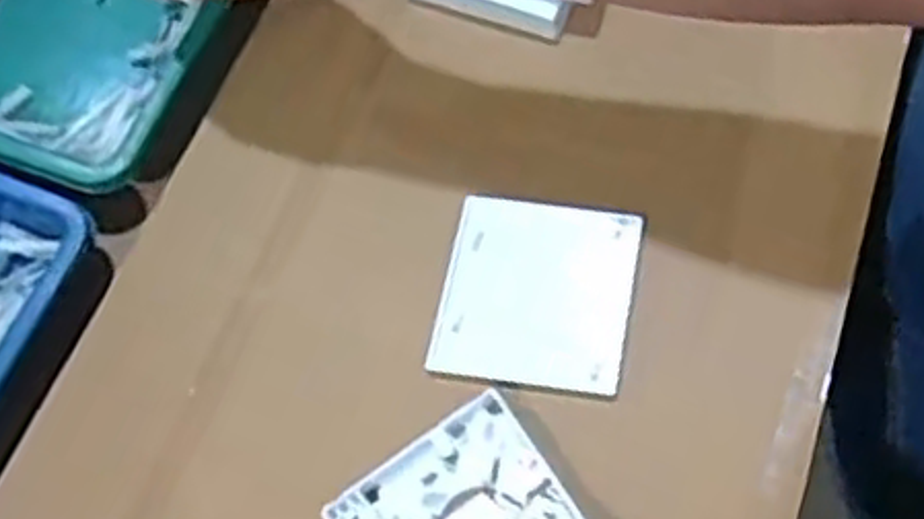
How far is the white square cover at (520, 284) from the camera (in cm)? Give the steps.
Endpoints: (442, 283), (632, 309)
Real size ≈ 8.8 cm
Apparent size = √((632 − 442)² + (309 − 283)²) = 192 px
Focal length ≈ 1190 px
Depth = focal length × real size ÷ apparent size = 1190 × 8.8 ÷ 192 = 54.5 cm
